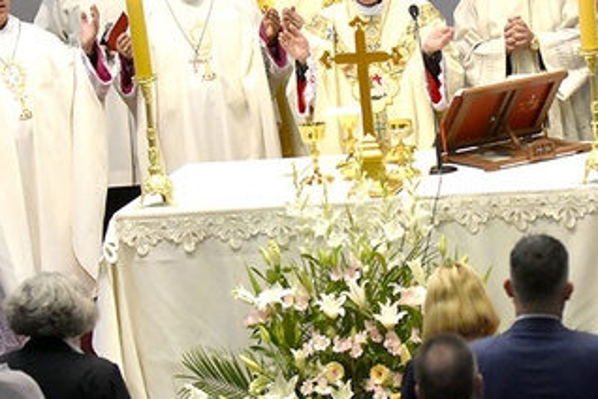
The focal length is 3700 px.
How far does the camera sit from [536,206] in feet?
42.0

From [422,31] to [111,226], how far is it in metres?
4.11

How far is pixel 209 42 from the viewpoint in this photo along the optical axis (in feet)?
60.2

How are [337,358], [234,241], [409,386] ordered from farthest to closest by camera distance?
[234,241] → [337,358] → [409,386]

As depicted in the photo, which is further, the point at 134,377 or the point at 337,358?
the point at 134,377

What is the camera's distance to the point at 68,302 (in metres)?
9.85

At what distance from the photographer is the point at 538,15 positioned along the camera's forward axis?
728 inches

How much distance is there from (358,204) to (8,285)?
552 centimetres

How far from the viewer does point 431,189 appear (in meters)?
13.1

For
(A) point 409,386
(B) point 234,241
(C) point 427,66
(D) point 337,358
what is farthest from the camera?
(C) point 427,66

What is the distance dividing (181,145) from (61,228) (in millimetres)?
798

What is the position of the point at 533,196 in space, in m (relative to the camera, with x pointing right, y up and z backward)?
(0.81, 0.01, -12.80)

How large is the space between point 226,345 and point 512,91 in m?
1.45

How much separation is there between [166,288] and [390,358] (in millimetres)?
2510

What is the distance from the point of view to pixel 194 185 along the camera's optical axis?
14478 mm

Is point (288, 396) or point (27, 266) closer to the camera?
point (288, 396)

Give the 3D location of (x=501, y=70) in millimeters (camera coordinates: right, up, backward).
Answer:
(1002, 638, -18307)

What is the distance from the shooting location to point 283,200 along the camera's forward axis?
43.5ft

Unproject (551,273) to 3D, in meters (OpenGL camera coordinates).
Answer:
(0.63, -0.19, -9.26)

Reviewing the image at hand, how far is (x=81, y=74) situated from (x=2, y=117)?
505 mm

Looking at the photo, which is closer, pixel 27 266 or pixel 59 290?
pixel 59 290

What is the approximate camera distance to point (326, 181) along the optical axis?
13267 mm

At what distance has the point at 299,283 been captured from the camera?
1129 cm
